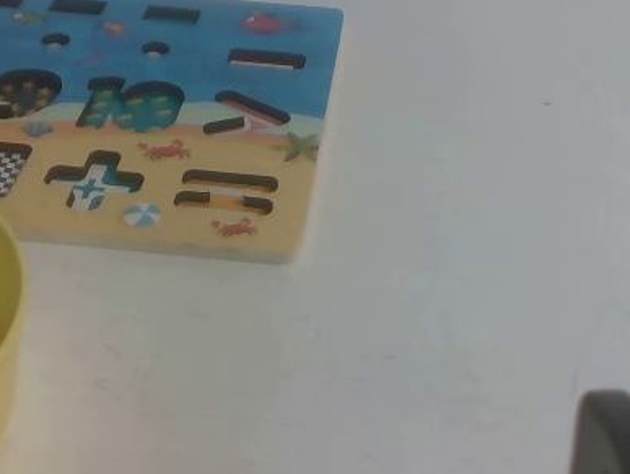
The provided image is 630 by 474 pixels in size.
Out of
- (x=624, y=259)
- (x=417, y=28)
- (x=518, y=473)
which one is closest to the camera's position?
(x=518, y=473)

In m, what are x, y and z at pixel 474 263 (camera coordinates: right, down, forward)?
(0.055, 0.009, 0.343)

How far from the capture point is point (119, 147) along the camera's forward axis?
0.39m

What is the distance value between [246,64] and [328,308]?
15.5cm

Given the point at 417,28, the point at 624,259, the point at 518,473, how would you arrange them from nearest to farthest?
the point at 518,473 < the point at 624,259 < the point at 417,28

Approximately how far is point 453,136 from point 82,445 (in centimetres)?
20.2

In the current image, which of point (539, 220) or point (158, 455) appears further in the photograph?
point (539, 220)

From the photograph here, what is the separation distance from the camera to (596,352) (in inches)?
12.10

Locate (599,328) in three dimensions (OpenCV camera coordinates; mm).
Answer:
(90, 29, 316)

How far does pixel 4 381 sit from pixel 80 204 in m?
0.11

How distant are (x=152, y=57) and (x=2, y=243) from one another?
0.573 ft

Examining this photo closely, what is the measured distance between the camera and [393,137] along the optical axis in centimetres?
40.4

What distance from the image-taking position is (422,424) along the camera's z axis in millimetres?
285

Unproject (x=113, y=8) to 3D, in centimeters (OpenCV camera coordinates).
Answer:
(-9.8, -11.1, 47.9)

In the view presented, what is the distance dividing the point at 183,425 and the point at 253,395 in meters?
0.02

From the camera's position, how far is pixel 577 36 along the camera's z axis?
463 mm

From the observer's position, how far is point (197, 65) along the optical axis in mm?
438

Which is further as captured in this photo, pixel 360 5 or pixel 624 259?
pixel 360 5

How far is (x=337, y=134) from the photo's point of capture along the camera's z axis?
40.5 centimetres

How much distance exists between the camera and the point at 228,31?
46.2 cm

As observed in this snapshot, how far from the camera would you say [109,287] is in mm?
334

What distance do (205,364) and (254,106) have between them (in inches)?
5.58

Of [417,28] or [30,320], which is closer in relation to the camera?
[30,320]
